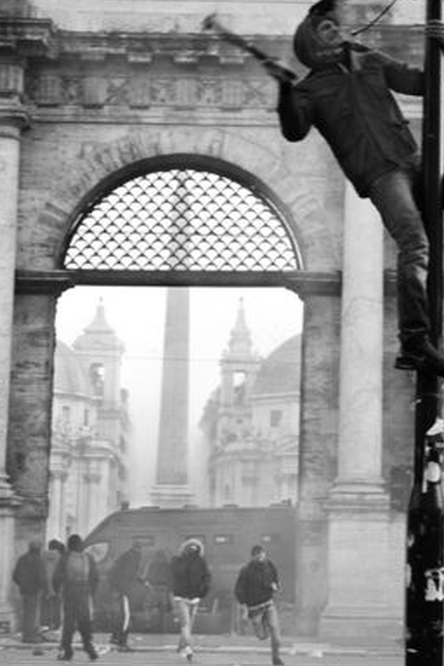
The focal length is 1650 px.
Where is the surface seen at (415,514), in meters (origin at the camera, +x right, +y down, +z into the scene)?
(0.86, 0.81, 7.35)

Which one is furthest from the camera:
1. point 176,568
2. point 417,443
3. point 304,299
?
point 304,299

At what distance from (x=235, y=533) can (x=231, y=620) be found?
6399 millimetres

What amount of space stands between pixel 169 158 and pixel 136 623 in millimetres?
8778

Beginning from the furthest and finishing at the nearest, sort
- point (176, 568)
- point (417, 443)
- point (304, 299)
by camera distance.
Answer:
point (304, 299), point (176, 568), point (417, 443)

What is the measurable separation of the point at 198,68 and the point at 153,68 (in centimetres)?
80

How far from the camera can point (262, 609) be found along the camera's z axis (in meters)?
22.2

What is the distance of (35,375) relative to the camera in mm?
28664

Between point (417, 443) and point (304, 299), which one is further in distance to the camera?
point (304, 299)

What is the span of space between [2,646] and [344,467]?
6416 millimetres

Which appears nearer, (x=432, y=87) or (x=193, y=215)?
(x=432, y=87)

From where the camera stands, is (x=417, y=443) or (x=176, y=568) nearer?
(x=417, y=443)

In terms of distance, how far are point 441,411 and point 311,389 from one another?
2094 centimetres

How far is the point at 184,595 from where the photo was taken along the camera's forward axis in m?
22.4

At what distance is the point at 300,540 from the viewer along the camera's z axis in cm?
2773

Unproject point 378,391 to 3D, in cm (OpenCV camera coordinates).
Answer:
(263, 97, 2761)

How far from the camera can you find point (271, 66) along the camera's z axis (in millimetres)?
8129

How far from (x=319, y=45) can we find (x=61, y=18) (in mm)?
21909

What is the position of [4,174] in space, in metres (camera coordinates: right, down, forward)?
(-3.76, -2.74, 28.57)

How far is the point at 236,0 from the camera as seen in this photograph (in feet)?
95.8

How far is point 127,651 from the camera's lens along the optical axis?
78.1 ft

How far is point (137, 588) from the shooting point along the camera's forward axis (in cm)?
3150

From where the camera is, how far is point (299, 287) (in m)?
28.7
